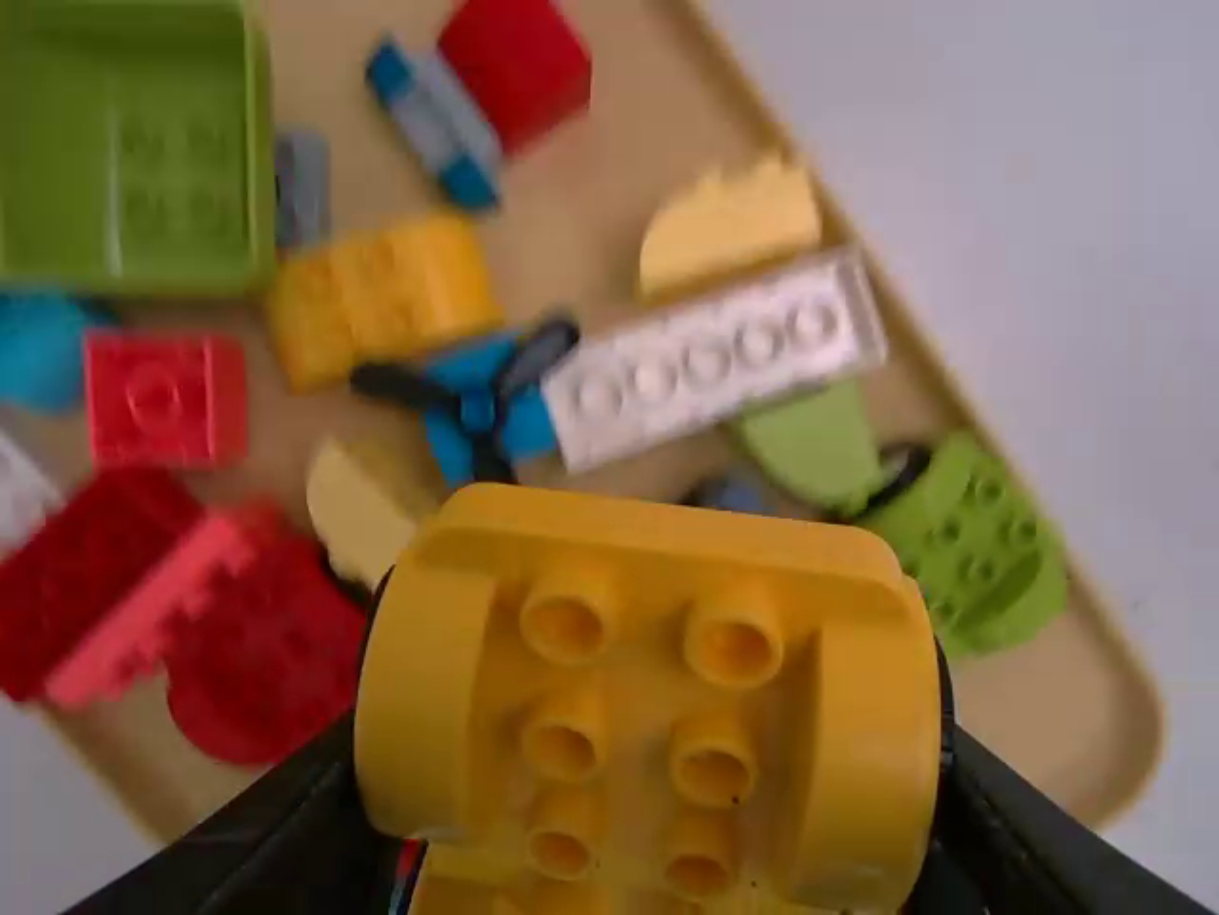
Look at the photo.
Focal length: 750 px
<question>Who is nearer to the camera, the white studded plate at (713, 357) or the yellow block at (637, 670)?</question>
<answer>The yellow block.</answer>
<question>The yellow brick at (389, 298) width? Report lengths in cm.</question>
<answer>3.4 cm.</answer>
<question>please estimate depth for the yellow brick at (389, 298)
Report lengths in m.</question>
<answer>0.195 m.</answer>
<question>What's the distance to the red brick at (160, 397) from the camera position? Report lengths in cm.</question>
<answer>19.1 cm.</answer>
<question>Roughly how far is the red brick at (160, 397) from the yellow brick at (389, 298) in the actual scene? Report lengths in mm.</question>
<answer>64 mm.</answer>
